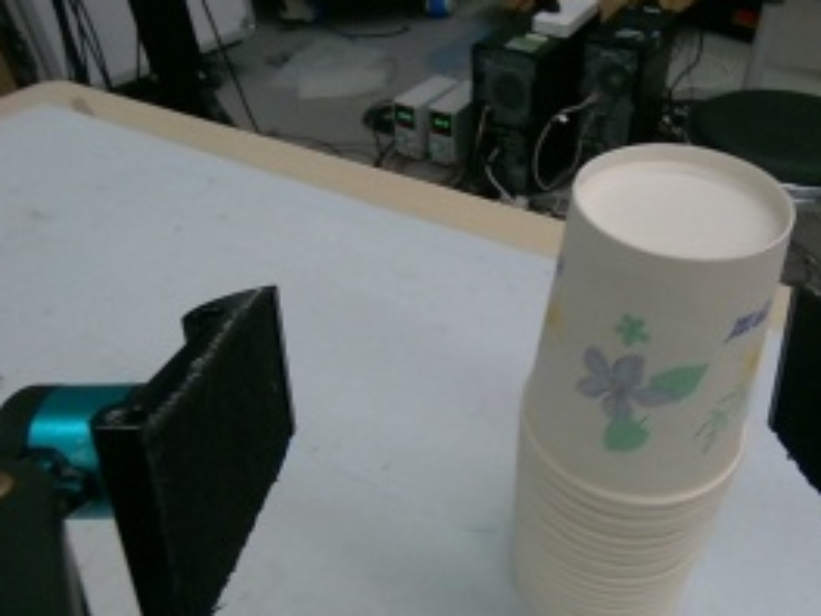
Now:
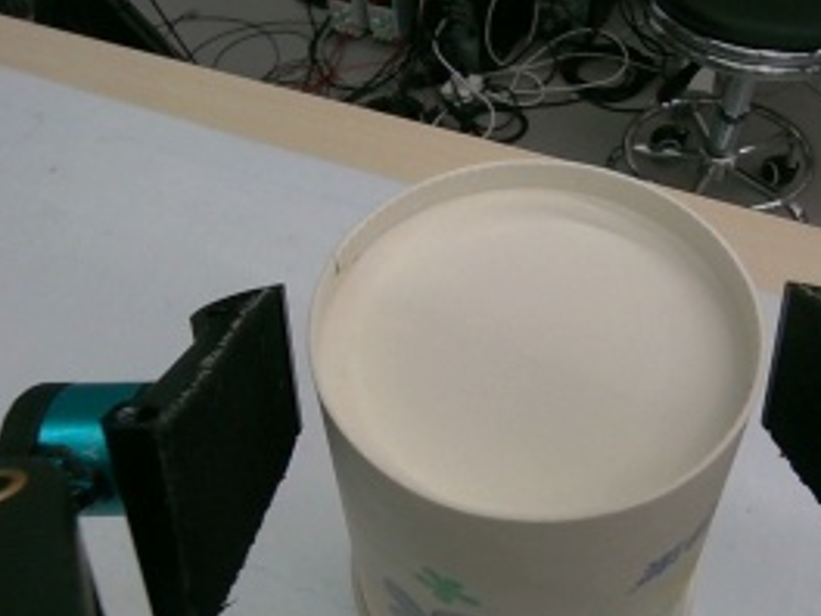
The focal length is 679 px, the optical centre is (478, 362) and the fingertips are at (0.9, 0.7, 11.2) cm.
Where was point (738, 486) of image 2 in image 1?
[762, 467]
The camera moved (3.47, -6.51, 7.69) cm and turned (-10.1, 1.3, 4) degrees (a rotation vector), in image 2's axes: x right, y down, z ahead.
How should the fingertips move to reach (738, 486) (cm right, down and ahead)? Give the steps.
Match in image 1: (762, 467)
Lens distortion: small
Without the rotation = (762, 467) rotated by (10.1, -1.3, -4) degrees = (744, 327)
Parallax in y = 327 - 486 = -159 px
Pixels from centre = 327 - 362 = -35 px
Depth = (focal length * move down - pixels from centre * move ahead) / parallax = (679 * (-6.51) - (-35) * 7.69) / (-159) = (-4420.29 - (-269.15)) / (-159) = -4151.14 / (-159) = 26.1 cm
Right of the camera = (x - centre x) * depth / focal length = (738 - 478) * 26.1 / 679 = 10.0 cm
Down from the camera = (y - centre y) * depth / focal length = (486 - 362) * 26.1 / 679 = 4.8 cm
Offset = (right, down, depth) - fingertips = (10.0, 4.8, 26.1) - (0.9, 0.7, 11.2) = (9.1, 4.1, 14.9) cm
Between the fingers? no
